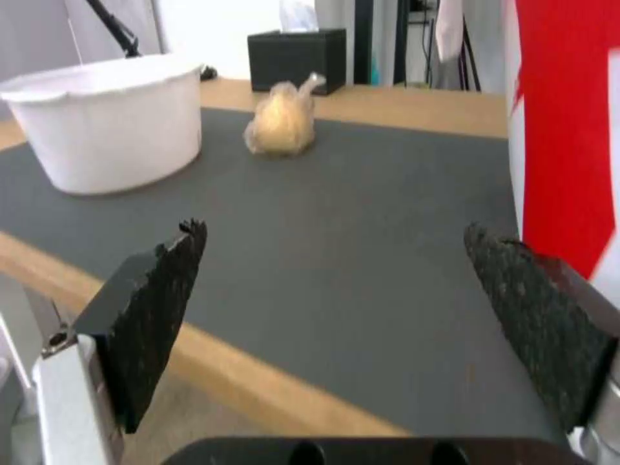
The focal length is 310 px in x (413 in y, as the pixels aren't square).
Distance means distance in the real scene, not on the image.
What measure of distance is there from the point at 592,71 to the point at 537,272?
7.7cm

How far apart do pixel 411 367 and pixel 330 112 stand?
456 mm

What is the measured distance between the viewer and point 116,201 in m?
0.365

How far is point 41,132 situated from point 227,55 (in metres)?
0.637

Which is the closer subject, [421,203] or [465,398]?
[465,398]

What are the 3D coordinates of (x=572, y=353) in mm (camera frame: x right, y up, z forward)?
(65, -22, 77)

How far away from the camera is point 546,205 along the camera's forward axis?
15.1 cm

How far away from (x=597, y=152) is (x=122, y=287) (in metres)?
0.170

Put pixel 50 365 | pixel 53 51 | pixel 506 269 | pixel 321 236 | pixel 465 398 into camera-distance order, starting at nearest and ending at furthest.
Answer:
pixel 50 365 < pixel 506 269 < pixel 465 398 < pixel 321 236 < pixel 53 51

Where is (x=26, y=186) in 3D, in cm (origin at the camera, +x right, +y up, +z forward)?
(-36.9, 4.4, 40.4)

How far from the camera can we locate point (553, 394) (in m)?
0.083

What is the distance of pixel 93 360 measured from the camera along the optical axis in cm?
6.8

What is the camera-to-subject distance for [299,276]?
25.6 cm

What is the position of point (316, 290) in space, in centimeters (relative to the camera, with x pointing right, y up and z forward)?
(0.5, -3.4, 24.4)

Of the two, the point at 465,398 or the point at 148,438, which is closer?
the point at 465,398

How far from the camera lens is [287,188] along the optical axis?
0.367 metres

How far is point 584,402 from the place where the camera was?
7.4 cm

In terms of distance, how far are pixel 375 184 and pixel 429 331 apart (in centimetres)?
18.0

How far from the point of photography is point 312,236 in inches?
11.62

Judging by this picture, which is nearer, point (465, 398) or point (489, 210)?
point (465, 398)

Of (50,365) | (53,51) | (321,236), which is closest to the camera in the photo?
(50,365)

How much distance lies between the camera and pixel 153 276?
0.291 feet

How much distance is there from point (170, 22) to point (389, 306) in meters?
1.005
